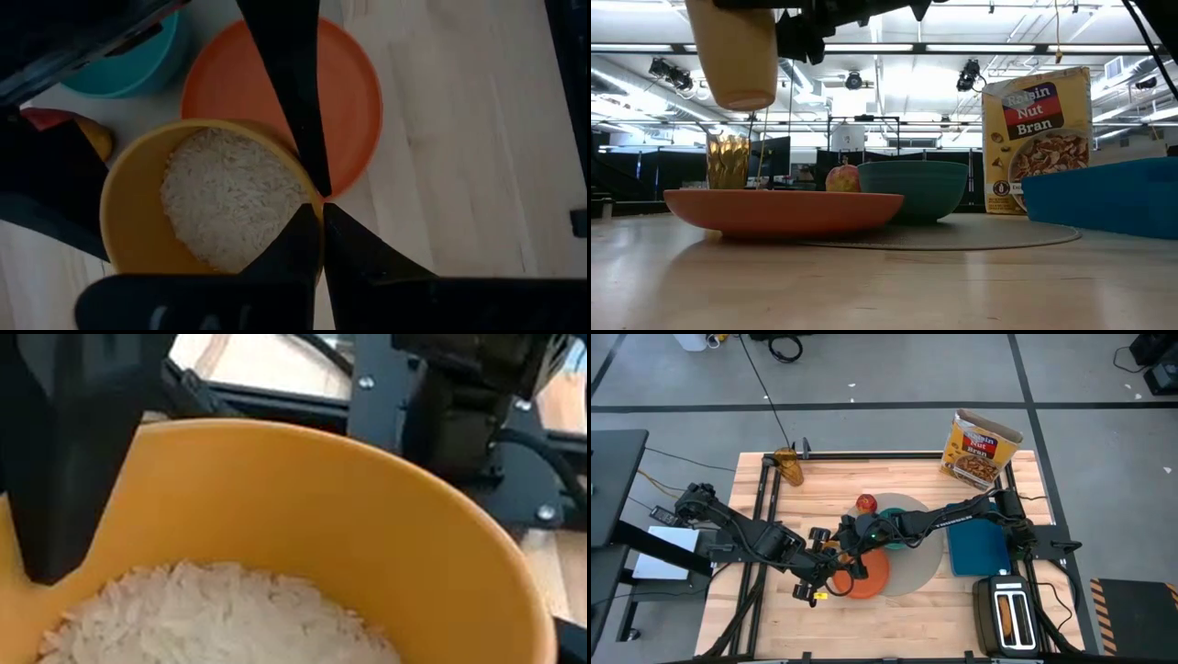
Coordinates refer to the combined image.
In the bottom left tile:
Of point <181, 582> and point <103, 490>, the one nearer the lens is point <103, 490>.
As the crow flies, point <563, 546> to point <103, 490> is 36.9 centimeters.
The camera is separated from point <573, 612> by 38.0 centimeters.
Going straight from point <2, 578> to point <579, 469> covers 42.6 centimeters.
In the real scene, point <181, 582> and point <573, 612> are separated by 31.4 centimeters, point to point.
The camera is separated from point <242, 547> by 12.6 centimeters.
The range from the camera to point <579, 469> is 45.4 centimeters.
